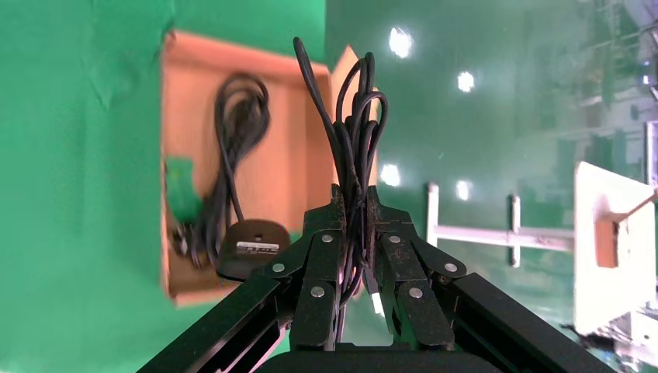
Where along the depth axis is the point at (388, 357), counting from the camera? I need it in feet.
I'd estimate 0.2 feet.
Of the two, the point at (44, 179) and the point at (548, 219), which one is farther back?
The farther one is the point at (548, 219).
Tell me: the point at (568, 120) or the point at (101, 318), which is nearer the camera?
Closer: the point at (101, 318)
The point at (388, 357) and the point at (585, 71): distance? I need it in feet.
About 9.3 feet apart.
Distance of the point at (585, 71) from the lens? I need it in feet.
Estimated at 7.3 feet.
